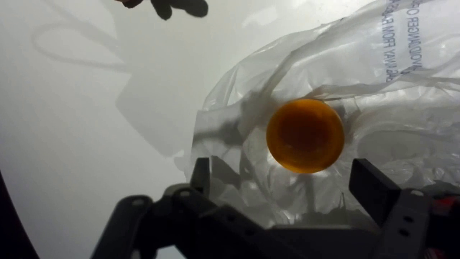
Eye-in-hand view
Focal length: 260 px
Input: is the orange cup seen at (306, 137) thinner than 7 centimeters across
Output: Yes
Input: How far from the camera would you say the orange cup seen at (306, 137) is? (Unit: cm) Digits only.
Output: 17.2
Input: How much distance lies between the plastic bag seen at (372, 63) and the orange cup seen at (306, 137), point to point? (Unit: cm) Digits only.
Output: 5.7
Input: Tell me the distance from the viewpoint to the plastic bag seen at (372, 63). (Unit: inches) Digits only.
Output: 5.8
